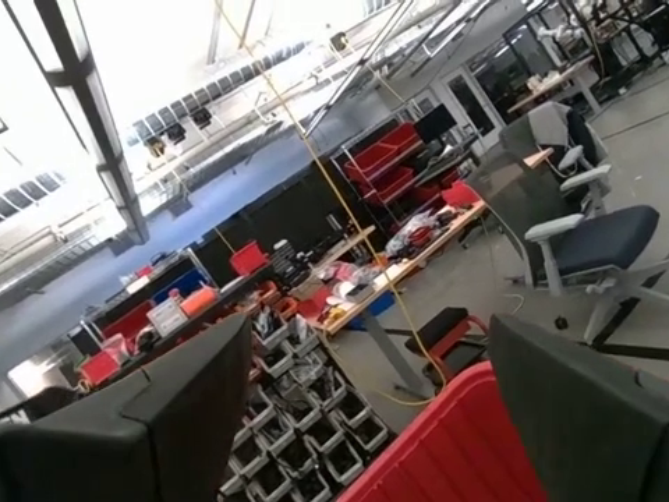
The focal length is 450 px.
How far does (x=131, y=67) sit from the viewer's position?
327.9 centimetres

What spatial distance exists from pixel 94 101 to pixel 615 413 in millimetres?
2345

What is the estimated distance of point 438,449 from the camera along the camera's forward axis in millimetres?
477

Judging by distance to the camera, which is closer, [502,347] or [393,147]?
[502,347]

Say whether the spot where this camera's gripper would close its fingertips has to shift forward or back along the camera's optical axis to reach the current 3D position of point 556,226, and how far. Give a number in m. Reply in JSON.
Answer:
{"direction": "forward", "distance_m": 1.762}

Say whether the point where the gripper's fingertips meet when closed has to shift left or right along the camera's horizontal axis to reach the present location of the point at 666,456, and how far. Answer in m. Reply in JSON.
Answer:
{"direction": "right", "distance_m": 0.034}

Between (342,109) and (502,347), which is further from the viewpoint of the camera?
(342,109)

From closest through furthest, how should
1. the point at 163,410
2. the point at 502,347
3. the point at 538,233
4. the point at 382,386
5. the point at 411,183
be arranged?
the point at 163,410 → the point at 502,347 → the point at 538,233 → the point at 382,386 → the point at 411,183

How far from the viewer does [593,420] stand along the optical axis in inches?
2.80

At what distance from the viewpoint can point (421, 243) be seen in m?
2.546

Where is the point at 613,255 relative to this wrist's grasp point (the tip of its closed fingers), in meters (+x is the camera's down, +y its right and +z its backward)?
(0.000, 1.115, -1.720)

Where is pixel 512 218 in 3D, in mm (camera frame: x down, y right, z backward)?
(-158, 853, -2186)

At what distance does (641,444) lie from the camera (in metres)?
0.062

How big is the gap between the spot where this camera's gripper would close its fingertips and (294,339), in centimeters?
212.8

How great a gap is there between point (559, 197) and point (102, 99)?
7.635ft

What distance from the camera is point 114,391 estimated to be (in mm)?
66

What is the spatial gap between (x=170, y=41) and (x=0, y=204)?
1.767 meters

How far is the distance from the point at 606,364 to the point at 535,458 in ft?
0.081

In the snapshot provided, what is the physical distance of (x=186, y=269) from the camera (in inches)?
167.48

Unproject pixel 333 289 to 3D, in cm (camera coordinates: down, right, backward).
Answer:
(22.5, -0.6, -266.9)

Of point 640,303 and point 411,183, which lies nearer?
point 640,303

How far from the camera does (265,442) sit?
211.4 cm

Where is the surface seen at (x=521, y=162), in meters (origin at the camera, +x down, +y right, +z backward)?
(-0.482, 1.018, -2.474)

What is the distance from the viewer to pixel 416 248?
2523mm

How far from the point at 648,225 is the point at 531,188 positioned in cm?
58.8

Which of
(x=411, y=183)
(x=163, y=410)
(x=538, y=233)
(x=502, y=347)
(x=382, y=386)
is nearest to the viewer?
(x=163, y=410)

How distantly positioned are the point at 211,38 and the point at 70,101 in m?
1.986
